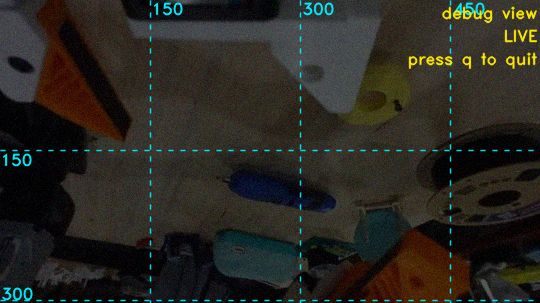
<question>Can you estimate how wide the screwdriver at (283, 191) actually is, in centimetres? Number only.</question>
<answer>4.5</answer>
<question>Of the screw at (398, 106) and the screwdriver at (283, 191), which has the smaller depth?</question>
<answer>screw</answer>
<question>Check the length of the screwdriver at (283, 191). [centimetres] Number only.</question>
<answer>21.3</answer>
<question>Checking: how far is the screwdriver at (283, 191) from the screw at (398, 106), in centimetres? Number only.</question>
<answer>24.6</answer>
